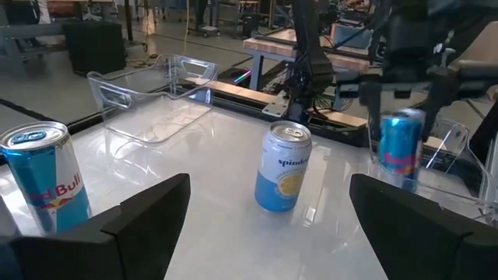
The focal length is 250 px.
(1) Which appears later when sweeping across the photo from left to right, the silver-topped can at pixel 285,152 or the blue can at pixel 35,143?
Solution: The silver-topped can
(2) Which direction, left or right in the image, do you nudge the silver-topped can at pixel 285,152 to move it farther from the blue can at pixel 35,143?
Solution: Right
